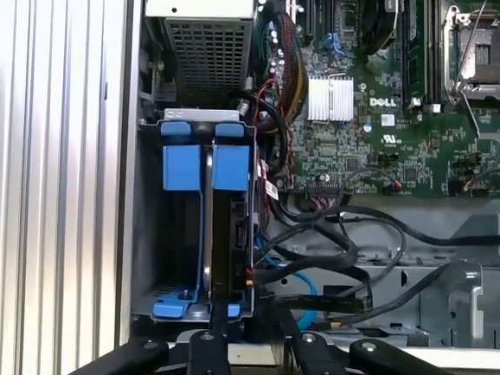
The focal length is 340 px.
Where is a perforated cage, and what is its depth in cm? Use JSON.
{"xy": [210, 48], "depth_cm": 22.8}
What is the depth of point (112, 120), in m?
0.364
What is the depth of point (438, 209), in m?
0.343
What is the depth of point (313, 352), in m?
0.091
